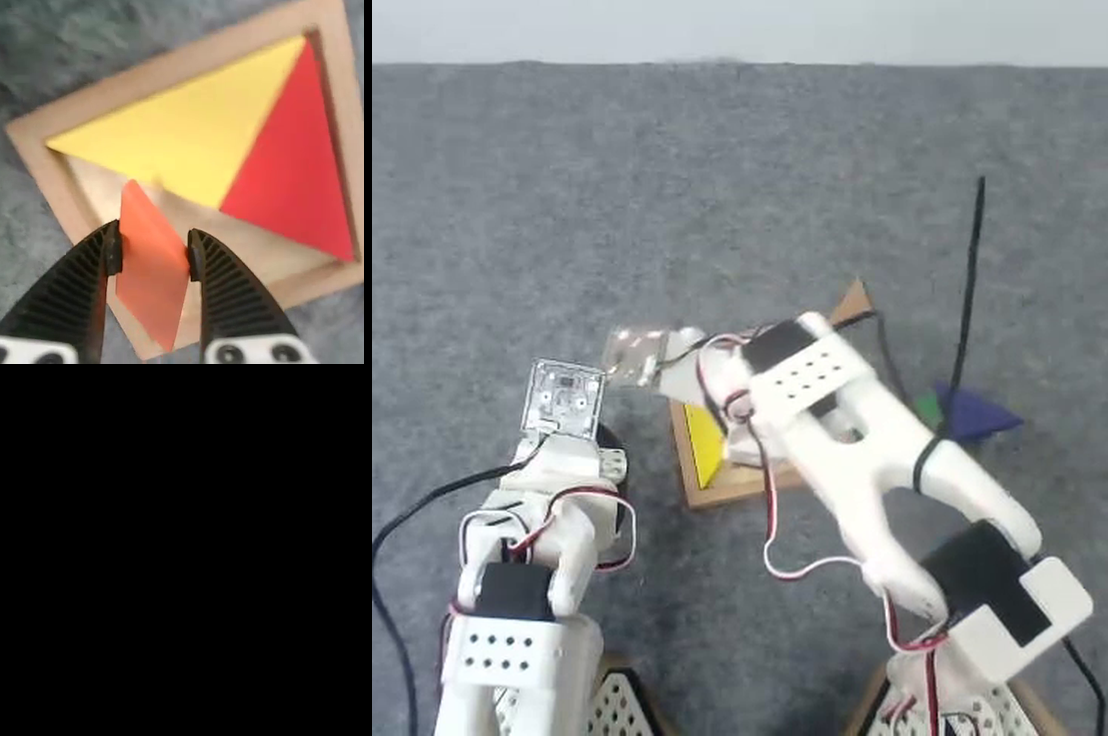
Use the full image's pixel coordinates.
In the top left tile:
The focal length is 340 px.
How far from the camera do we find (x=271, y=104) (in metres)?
0.134

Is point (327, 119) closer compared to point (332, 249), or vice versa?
point (327, 119)

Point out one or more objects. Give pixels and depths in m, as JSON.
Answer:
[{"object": "wooden tray", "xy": [34, 136], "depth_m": 0.124}, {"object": "orange parallelogram", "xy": [151, 284], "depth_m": 0.122}]

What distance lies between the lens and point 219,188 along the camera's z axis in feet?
0.471

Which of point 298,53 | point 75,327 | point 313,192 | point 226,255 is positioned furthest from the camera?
point 313,192

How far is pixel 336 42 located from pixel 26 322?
0.441ft

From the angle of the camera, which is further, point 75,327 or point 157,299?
point 157,299

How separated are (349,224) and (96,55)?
130 mm

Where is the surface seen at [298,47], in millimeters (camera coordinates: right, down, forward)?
(42, -48, 128)

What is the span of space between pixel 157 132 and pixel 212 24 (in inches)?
1.72

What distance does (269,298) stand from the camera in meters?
0.092

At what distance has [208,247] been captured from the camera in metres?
0.112

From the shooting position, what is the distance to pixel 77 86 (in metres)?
0.125

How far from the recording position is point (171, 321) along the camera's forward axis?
0.126 metres

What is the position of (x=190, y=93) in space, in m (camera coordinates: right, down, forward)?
(0.003, -0.033, 0.127)

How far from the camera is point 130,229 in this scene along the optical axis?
0.116 meters

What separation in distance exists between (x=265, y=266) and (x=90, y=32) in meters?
0.128

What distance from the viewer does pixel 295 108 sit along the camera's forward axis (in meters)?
0.136
